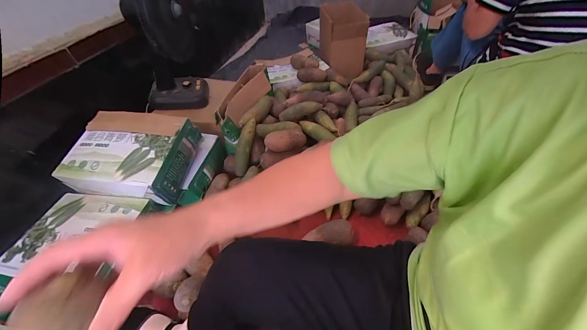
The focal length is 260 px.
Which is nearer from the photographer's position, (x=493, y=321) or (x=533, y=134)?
(x=533, y=134)

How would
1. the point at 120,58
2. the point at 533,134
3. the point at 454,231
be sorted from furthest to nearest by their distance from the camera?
1. the point at 120,58
2. the point at 454,231
3. the point at 533,134

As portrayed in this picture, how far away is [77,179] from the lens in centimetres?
78.1

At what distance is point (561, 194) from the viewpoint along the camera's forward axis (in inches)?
6.58

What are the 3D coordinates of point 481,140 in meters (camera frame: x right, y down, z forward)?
(0.151, -0.020, 0.206)

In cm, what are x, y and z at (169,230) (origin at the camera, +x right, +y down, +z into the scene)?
(-10.9, 5.8, 22.5)

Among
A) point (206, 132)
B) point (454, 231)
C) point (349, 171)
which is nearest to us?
point (454, 231)

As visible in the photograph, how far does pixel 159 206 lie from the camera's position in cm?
82.1

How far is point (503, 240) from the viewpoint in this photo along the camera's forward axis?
0.674 ft

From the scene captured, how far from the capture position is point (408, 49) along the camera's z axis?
162.0cm

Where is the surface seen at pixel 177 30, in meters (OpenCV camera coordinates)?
(-0.431, -0.497, 0.949)

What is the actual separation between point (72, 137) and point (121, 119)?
257 mm

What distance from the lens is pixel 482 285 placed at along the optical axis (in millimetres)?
225

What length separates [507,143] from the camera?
192mm

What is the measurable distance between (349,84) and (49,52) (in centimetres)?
121.7

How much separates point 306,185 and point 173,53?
0.889 metres

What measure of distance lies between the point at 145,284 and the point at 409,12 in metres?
2.321

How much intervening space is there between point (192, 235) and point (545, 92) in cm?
29.2

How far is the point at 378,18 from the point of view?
177.9cm

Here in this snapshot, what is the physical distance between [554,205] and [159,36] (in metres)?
1.040

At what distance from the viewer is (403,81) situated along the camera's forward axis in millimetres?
1358

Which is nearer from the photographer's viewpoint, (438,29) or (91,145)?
(91,145)
